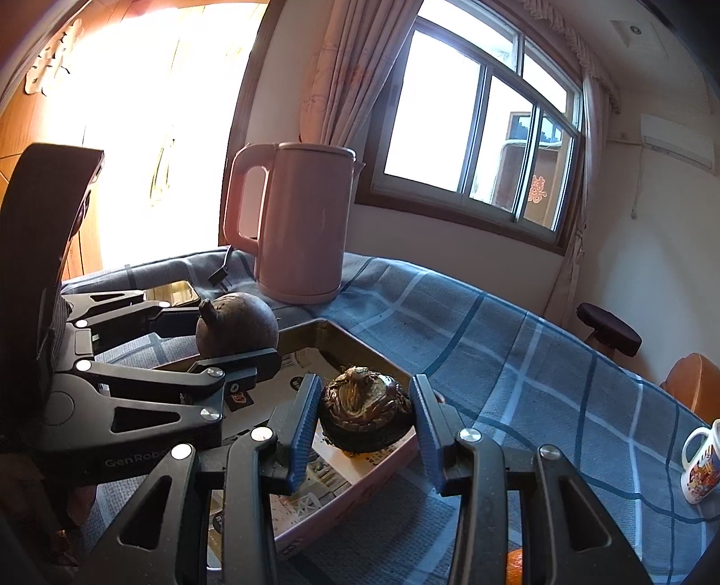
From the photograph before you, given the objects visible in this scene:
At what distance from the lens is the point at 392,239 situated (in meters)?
1.250

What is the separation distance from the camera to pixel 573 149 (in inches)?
56.41

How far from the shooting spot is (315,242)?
0.375m

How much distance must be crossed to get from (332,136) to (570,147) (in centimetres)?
197.8

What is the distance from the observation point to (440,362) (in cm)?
32.1

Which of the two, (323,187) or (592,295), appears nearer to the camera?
(323,187)

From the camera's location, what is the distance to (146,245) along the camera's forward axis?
0.955 meters

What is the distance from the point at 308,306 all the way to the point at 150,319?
269 millimetres

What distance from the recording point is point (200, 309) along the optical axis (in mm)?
120

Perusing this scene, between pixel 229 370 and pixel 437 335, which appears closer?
pixel 229 370

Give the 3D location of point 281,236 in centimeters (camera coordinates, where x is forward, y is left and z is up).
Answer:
(36.5, 11.3, 10.3)

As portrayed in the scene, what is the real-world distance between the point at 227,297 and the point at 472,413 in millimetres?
245

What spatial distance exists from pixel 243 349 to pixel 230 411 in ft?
0.316

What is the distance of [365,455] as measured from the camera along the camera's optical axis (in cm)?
18.9

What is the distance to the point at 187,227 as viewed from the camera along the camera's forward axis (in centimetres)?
95.3

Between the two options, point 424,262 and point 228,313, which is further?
point 424,262

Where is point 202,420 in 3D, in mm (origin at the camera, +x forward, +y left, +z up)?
(77, 55, -38)

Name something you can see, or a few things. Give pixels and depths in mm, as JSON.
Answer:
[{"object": "smaller dark fruit", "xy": [364, 410], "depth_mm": 101}]
